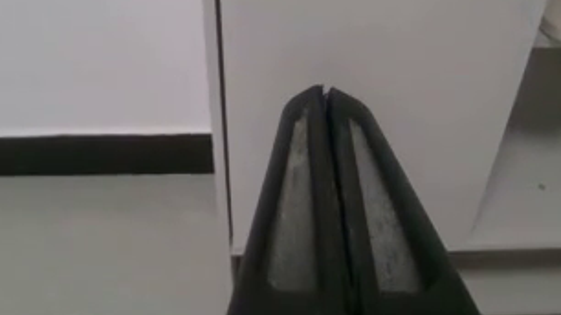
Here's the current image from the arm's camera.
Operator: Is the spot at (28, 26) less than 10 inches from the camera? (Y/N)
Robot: N
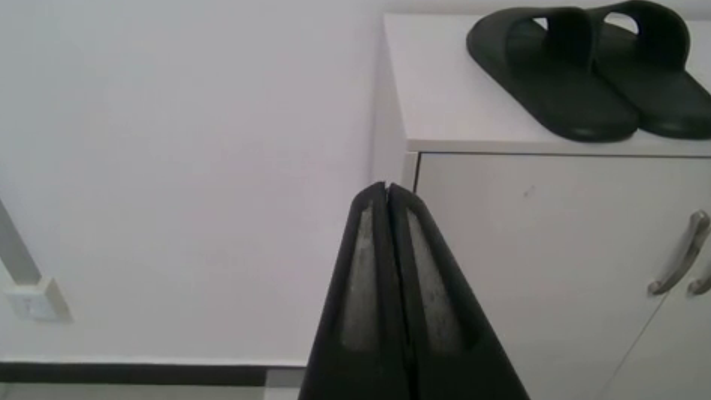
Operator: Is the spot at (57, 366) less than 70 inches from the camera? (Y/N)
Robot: Y
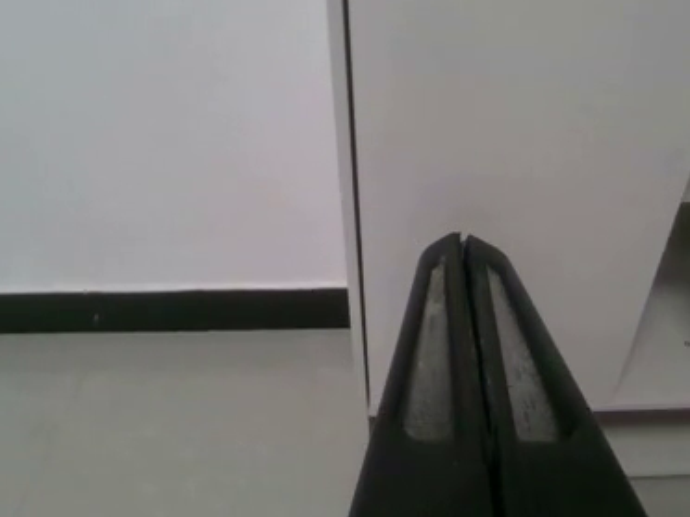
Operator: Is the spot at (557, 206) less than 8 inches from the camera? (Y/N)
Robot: N
